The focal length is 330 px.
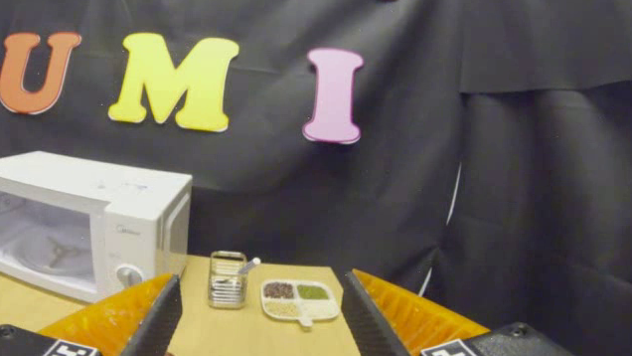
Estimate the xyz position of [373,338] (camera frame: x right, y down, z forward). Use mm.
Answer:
(25, 70, 108)

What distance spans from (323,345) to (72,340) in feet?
1.68

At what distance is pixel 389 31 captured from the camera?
841mm

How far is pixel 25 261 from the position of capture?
412mm

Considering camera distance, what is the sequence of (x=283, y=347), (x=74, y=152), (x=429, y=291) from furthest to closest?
(x=429, y=291) > (x=74, y=152) > (x=283, y=347)

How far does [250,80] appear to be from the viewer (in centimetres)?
82.2

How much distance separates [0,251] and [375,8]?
1.24 metres

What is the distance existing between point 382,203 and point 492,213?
0.33 m

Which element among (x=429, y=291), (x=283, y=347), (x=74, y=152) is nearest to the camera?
(x=283, y=347)

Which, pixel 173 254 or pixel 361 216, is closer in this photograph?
pixel 173 254

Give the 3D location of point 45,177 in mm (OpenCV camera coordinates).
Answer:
(-476, 11, 416)

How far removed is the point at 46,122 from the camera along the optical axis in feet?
2.30

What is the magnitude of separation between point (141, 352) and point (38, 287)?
0.61 m

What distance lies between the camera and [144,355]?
8.1 cm

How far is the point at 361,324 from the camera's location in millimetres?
124

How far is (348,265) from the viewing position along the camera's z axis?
93.5 centimetres

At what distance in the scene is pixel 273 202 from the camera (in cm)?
87.3

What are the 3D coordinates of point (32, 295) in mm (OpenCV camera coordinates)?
(-507, 276, 379)

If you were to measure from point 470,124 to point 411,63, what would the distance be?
27.3cm

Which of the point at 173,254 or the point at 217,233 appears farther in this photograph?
the point at 217,233

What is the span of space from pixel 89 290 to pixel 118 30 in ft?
2.68

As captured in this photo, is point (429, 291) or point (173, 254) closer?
point (173, 254)

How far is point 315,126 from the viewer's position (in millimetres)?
856
